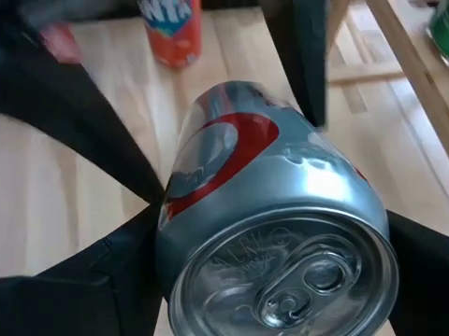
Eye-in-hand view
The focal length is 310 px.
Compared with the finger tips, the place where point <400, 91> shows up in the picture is higher.
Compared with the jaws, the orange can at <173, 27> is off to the left.
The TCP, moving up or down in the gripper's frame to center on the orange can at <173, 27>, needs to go 0.079 m up.
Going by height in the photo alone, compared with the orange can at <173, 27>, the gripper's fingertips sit lower.
